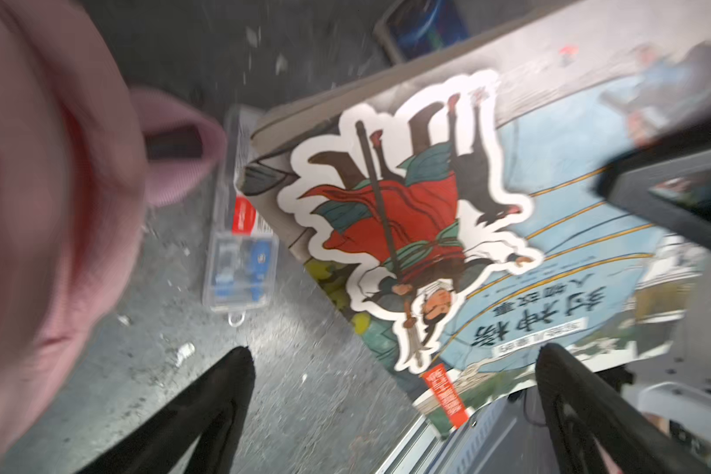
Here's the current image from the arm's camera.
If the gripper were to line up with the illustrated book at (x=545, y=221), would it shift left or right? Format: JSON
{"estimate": "right"}
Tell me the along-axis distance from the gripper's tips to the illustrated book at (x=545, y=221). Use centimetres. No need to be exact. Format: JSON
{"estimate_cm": 4}
